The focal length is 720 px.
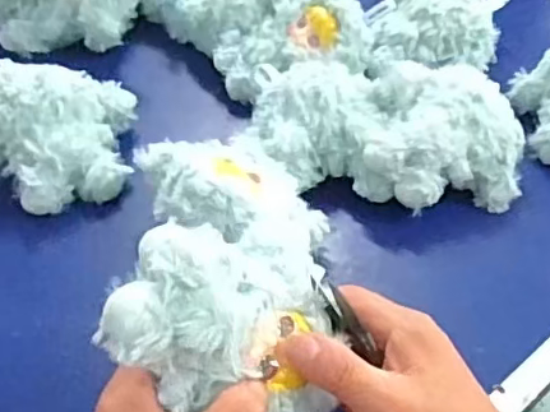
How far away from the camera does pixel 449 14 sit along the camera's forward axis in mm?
629

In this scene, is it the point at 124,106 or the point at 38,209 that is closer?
the point at 38,209

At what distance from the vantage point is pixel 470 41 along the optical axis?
625 mm

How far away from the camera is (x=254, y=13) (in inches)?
24.88

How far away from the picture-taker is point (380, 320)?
375mm

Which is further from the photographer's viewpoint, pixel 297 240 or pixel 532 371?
pixel 532 371

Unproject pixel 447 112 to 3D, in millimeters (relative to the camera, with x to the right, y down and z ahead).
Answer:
(125, -67, 515)

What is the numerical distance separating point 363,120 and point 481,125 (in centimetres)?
8.7

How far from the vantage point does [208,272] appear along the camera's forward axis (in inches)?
13.28

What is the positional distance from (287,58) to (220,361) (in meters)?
0.336

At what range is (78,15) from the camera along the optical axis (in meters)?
0.656

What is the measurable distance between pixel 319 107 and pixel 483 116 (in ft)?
0.393

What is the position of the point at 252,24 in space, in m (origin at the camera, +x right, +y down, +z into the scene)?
(-0.020, -0.158, 0.633)

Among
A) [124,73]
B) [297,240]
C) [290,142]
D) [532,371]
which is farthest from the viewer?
[124,73]

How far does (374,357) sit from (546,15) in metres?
0.527

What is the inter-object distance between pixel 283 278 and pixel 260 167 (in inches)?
5.82

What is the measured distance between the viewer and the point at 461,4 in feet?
2.087

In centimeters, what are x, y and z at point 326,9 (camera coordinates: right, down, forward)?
(4.3, -16.6, 60.9)

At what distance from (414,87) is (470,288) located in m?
0.154

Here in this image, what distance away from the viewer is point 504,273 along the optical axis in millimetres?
516

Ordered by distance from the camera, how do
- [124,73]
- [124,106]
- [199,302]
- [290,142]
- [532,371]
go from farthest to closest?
[124,73] > [124,106] > [290,142] > [532,371] > [199,302]

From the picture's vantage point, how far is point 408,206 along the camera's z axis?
1.680 feet
